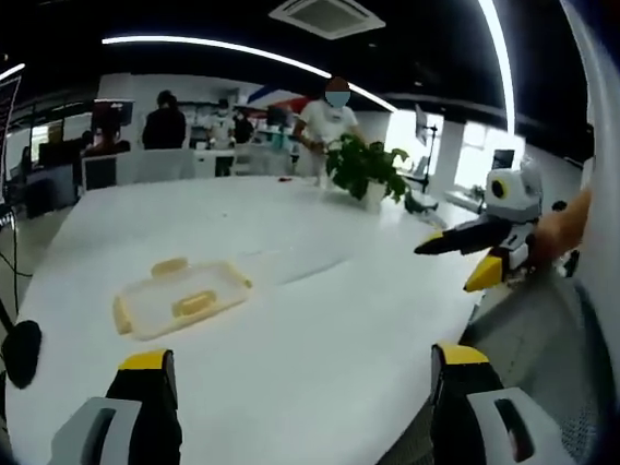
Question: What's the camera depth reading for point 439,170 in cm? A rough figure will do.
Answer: 498cm

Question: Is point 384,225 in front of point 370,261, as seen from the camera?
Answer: No

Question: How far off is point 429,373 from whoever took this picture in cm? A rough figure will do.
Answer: 21cm

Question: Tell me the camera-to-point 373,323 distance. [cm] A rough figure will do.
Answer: 29cm

